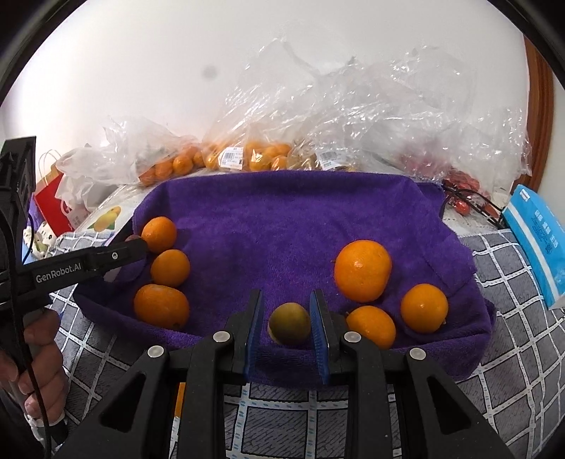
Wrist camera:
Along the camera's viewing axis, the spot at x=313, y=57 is 28 cm out.
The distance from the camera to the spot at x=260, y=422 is 9 cm.
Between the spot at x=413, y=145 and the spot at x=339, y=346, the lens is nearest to the spot at x=339, y=346.
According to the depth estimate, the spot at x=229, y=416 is 10 cm from the camera.
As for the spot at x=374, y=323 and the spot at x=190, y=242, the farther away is the spot at x=190, y=242.
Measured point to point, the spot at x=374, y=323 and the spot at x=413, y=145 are 23 cm apart.
